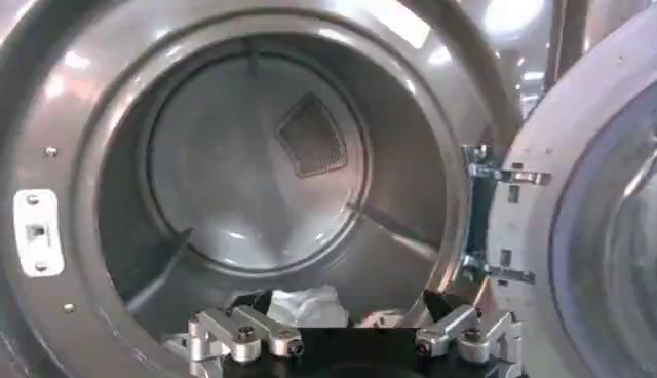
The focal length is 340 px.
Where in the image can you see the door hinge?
[482, 217]

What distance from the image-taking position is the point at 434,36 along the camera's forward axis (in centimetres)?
17.5

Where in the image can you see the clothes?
[305, 306]
